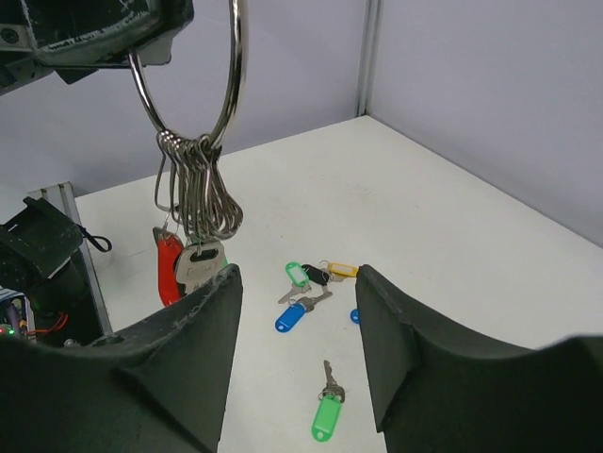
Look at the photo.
Is the green-capped key at [334, 394]'s pixel column index in the image higher than the silver key at [193, 271]'s? yes
Suppose someone mistakenly exchanged the positions of the green-capped key at [334, 394] and the silver key at [193, 271]. Would the silver key at [193, 271] end up on the right or left of the green-capped key at [334, 394] from this camera's view? right
If the photo were a map with north at the top, would the silver key at [193, 271] be north of the green-capped key at [334, 394]? yes
If the silver key at [193, 271] and the green-capped key at [334, 394] swapped places, would the silver key at [193, 271] end up closer to the camera than it is now? no
